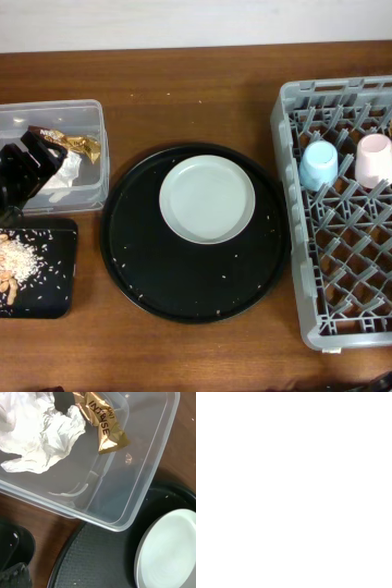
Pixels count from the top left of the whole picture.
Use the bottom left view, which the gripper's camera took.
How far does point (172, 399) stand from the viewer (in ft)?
0.82

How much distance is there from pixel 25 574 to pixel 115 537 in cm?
24.9

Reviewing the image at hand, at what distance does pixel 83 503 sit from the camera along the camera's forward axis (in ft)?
1.00

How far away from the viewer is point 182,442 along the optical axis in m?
0.40

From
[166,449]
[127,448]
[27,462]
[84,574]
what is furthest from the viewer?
[166,449]

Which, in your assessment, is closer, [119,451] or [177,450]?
[119,451]

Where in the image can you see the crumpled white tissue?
[23,421]

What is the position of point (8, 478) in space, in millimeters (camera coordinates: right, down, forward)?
(-99, -13, 270)

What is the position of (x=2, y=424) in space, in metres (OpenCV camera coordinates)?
(-0.095, -0.067, 0.244)

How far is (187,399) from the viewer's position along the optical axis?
1.325 ft

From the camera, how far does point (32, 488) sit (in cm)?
28.3

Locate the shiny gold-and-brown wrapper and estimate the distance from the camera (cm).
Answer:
(94, 415), 28.6 cm

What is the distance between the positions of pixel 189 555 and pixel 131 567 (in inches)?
5.56

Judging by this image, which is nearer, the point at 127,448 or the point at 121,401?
the point at 127,448

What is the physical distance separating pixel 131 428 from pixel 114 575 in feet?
0.73

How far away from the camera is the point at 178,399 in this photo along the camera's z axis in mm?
253

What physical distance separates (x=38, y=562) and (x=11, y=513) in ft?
0.23

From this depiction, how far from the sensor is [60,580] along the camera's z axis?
0.30 metres

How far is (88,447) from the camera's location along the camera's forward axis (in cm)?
31.2
